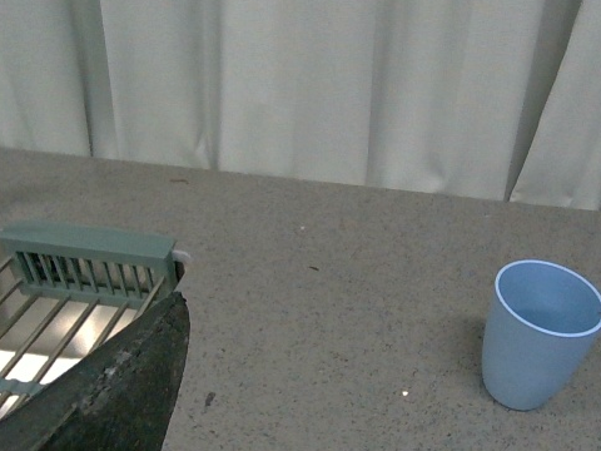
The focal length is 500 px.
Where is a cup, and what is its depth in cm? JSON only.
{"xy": [546, 317], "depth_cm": 40.7}
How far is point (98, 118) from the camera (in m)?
0.688
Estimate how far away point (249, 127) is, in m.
0.656
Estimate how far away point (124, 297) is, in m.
0.542
